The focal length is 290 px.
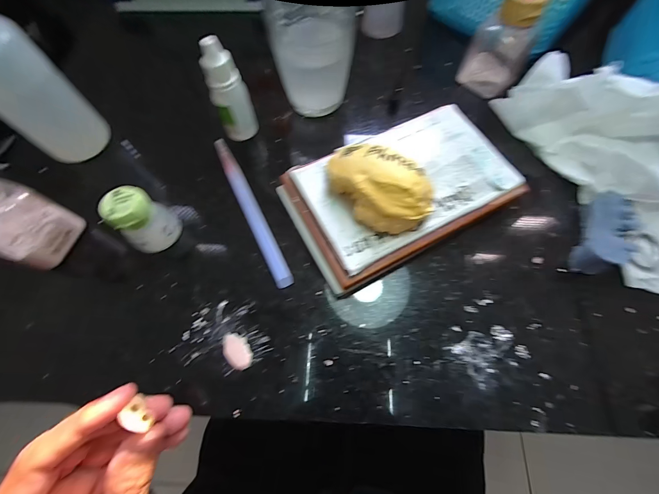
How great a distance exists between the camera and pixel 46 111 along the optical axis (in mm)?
205

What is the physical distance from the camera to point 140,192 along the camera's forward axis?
7.18 inches

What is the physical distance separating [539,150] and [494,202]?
0.271 ft

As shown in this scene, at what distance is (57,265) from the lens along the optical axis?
0.680 feet

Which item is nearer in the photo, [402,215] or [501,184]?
[402,215]

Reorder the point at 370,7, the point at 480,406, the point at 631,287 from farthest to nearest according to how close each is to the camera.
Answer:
the point at 370,7 > the point at 631,287 > the point at 480,406

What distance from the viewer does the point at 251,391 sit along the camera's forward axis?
0.175 m

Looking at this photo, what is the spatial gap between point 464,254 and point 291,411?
15.6 cm

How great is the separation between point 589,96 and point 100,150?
1.266ft

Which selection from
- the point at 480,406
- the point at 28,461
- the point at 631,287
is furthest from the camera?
the point at 631,287

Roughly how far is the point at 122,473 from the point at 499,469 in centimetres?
104.4

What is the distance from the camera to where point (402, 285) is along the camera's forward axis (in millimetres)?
199

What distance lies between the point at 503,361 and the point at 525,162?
16.3 centimetres

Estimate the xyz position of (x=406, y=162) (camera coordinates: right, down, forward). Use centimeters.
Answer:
(4.6, -5.0, 17.2)

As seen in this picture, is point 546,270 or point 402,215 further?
point 546,270

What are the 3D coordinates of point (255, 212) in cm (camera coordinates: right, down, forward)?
(-5.6, -2.6, 21.9)

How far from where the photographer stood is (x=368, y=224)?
7.20 inches

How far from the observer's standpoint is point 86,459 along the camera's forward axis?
15.9cm

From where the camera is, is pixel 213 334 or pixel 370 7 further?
pixel 370 7

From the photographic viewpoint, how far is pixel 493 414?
169 mm

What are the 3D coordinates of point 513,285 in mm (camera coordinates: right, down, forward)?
(127, 26, 199)

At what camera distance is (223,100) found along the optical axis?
212 mm

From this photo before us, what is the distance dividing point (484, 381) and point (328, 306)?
4.16 inches
